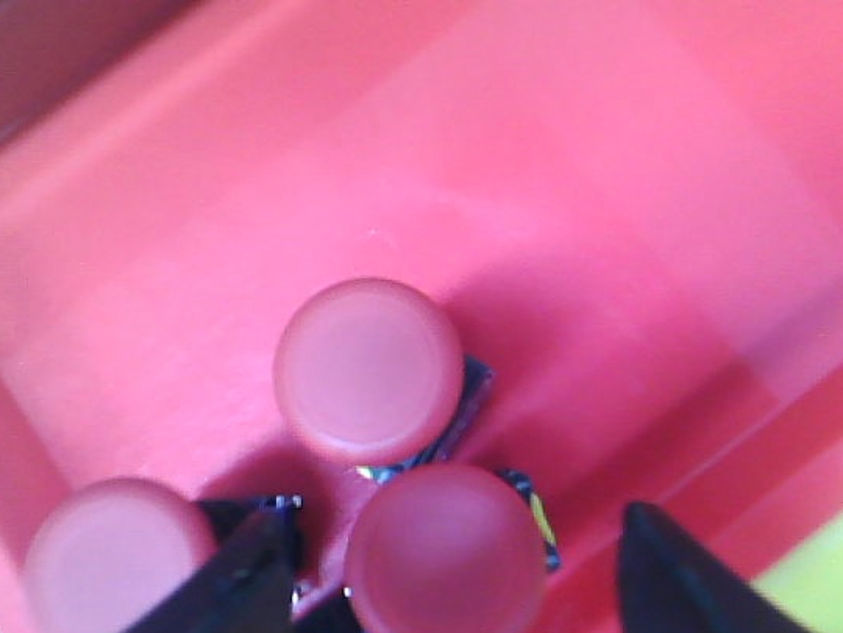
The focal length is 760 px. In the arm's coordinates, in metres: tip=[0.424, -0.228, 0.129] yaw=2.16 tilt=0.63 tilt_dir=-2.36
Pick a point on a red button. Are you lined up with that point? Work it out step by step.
Red button: pixel (445, 554)
Going straight down, the gripper lands at: (477, 565)
Offset right in the picture ≈ -0.006 m
Offset up in the picture ≈ 0.003 m
Picture right, in the arm's axes = (cos(yaw), sin(yaw)) = (cos(2.16), sin(2.16)) = (-0.556, 0.831)
Picture up, in the arm's axes = (-sin(yaw), cos(yaw)) = (-0.831, -0.556)
Move = offset right × picture right + offset up × picture up = -0.006 × (-0.556, 0.831) + 0.003 × (-0.831, -0.556) = (0.001, -0.007) m
Goal = tip + move = (0.424, -0.228) + (0.001, -0.007) = (0.425, -0.235) m
Length of the move = √(0.001² + (-0.007)²) = 0.007 m
Lined up (within 0.02 m)? 0.007 < 0.02, so yes
